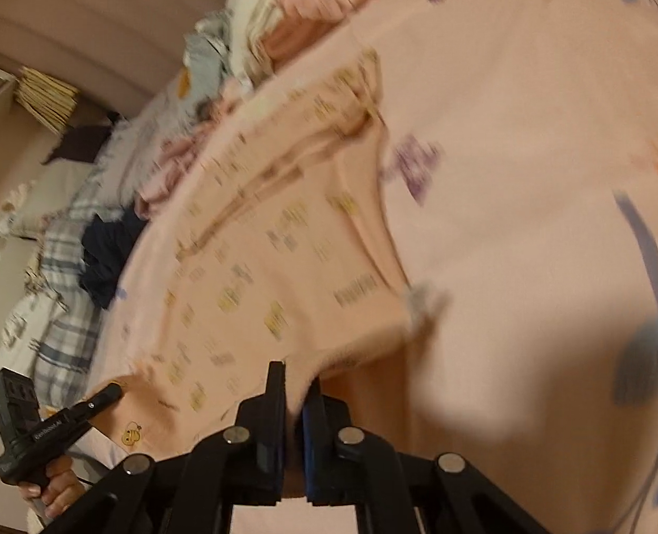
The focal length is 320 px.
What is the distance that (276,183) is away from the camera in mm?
315

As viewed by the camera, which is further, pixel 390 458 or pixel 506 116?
pixel 506 116

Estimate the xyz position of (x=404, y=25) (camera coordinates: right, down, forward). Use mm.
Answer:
(95, -280, 291)

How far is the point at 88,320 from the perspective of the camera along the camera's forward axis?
70.1cm

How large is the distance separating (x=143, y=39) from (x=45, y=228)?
0.991 meters

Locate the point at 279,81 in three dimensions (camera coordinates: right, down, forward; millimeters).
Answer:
(-74, -314, 475)

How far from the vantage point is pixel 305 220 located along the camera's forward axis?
0.836 feet

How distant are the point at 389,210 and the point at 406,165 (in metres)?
0.035

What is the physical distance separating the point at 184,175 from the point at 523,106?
0.653m

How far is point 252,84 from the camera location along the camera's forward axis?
1.738 ft

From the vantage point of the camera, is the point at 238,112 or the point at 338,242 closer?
the point at 338,242

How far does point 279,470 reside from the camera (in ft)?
0.216

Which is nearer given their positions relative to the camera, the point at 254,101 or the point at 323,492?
the point at 323,492

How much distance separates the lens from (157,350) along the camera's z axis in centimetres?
35.8

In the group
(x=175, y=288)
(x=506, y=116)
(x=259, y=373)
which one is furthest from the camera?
(x=175, y=288)

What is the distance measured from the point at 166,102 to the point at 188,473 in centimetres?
143.1

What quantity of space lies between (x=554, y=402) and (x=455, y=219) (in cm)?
10.5

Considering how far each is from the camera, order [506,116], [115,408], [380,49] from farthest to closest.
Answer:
[380,49]
[115,408]
[506,116]

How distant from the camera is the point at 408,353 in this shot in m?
0.150

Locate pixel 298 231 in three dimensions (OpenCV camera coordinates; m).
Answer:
(-0.024, -0.028, 0.254)

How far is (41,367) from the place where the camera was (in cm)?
59.1

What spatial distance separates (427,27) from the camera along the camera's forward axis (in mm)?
258

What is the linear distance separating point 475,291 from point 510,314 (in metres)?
0.022
